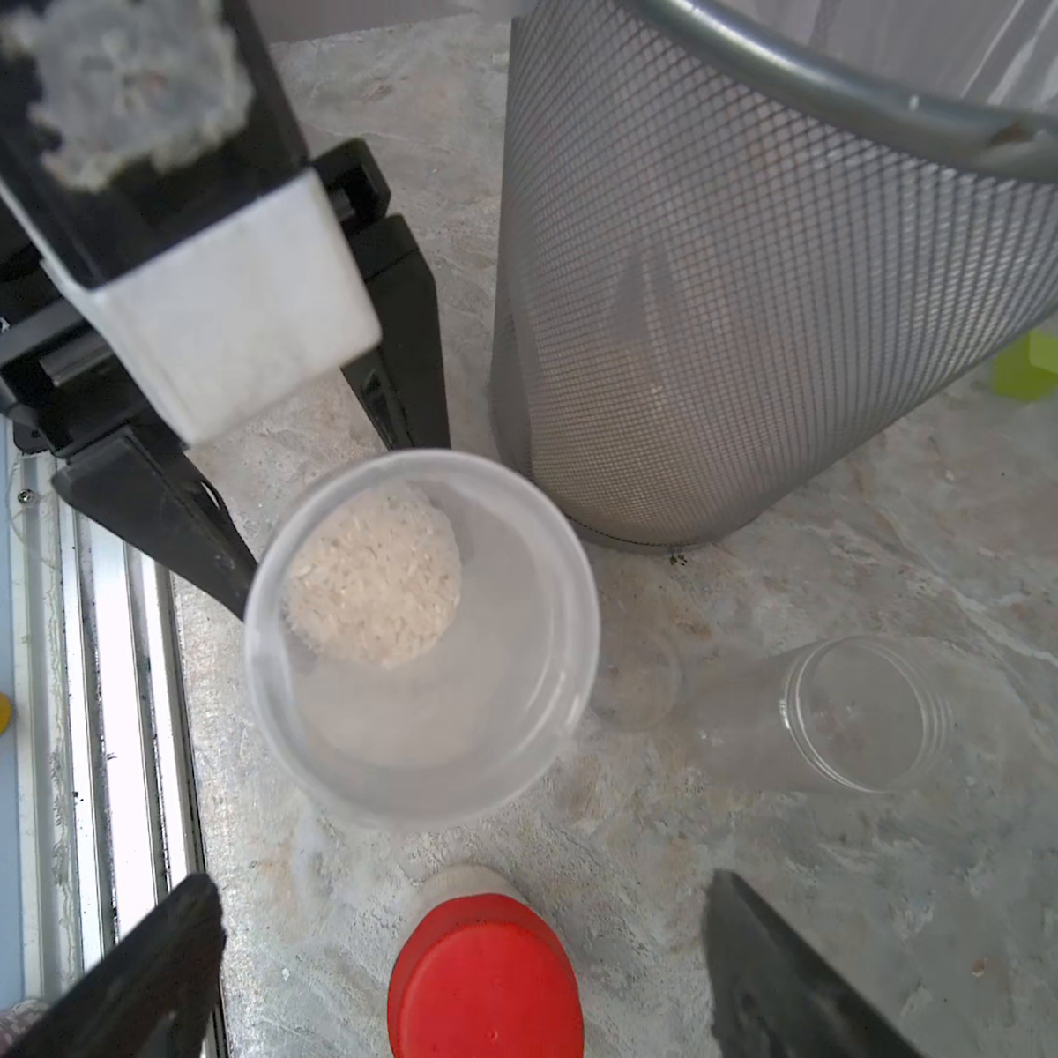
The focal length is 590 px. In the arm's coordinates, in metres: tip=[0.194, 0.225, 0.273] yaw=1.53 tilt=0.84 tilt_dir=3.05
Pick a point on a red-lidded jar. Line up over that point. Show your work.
Red-lidded jar: pixel (488, 980)
Where the gripper would land: (426, 837)
Gap right in the image ≈ 0.021 m
Gap up in the image ≈ -0.039 m
Image right, in the arm's axes = (cos(yaw), sin(yaw)) = (cos(1.53), sin(1.53)) = (0.041, 0.999)
Image up, in the arm's axes = (-sin(yaw), cos(yaw)) = (-0.999, 0.041)
Move = gap right × image right + gap up × image up = 0.021 × (0.041, 0.999) + (-0.039) × (-0.999, 0.041) = (0.040, 0.019) m
New position = tip + move = (0.194, 0.225) + (0.040, 0.019) = (0.234, 0.244) m
Length of the move = √(0.040² + 0.019²) = 0.044 m
Already lined up (within 0.02 m)? 0.044 ≥ 0.02, so no
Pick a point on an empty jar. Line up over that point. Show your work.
Empty jar: pixel (856, 714)
Where the gripper would land: (426, 837)
Gap right in the image ≈ 0.186 m
Gap up in the image ≈ 0.051 m
Image right, in the arm's axes = (cos(yaw), sin(yaw)) = (cos(1.53), sin(1.53)) = (0.041, 0.999)
Image up, in the arm's axes = (-sin(yaw), cos(yaw)) = (-0.999, 0.041)
Move = gap right × image right + gap up × image up = 0.186 × (0.041, 0.999) + 0.051 × (-0.999, 0.041) = (-0.043, 0.188) m
New position = tip + move = (0.194, 0.225) + (-0.043, 0.188) = (0.151, 0.413) m
Length of the move = √((-0.043)² + 0.188²) = 0.193 m
Already lined up (within 0.02 m)? 0.193 ≥ 0.02, so no
